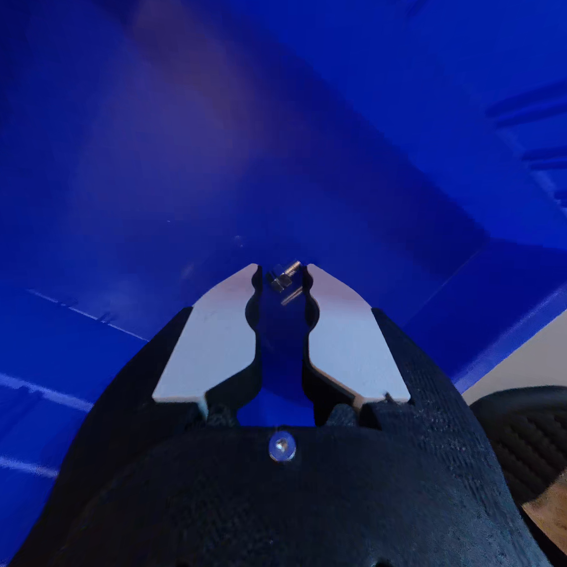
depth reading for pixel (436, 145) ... 11 centimeters
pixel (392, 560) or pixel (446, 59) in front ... pixel (392, 560)
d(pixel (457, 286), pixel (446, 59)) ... 13 centimeters
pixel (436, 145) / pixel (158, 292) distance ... 17 centimeters
